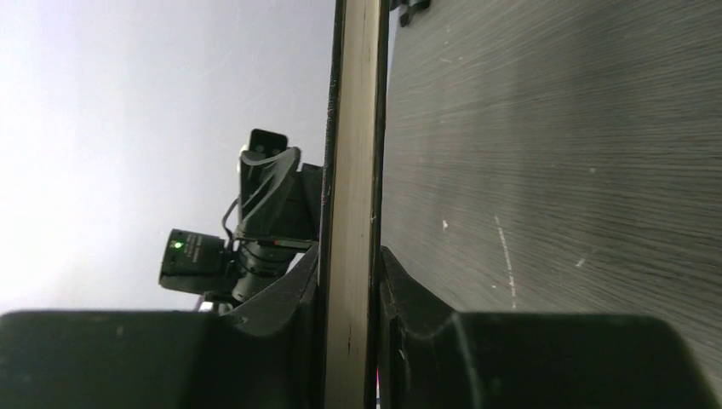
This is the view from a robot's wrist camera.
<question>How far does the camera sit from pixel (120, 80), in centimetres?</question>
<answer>66.4</answer>
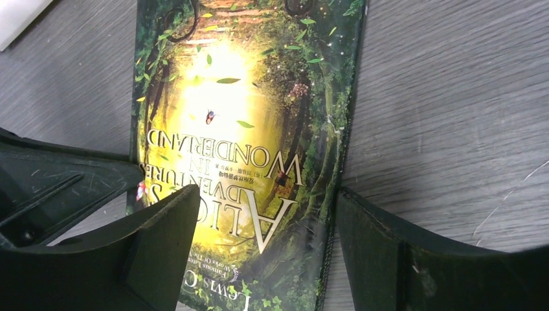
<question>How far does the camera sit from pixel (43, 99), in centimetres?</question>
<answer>26.9</answer>
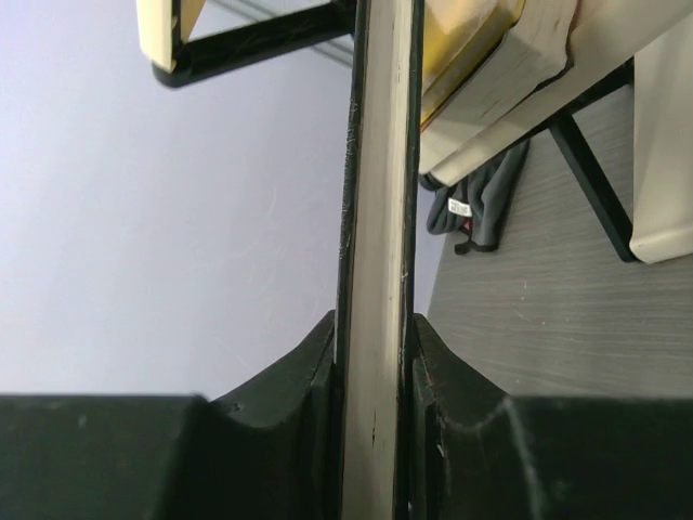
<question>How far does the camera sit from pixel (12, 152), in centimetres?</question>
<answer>70.7</answer>
